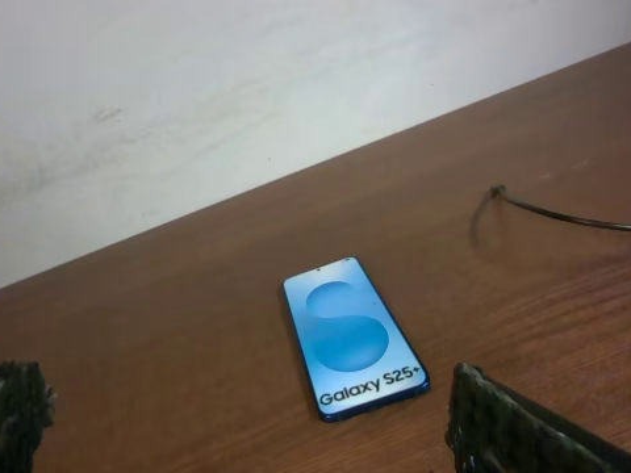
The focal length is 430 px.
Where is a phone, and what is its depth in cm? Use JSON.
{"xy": [367, 373], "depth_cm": 29.0}
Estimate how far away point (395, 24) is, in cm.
57.6
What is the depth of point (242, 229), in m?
0.540
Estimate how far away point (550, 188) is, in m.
0.411
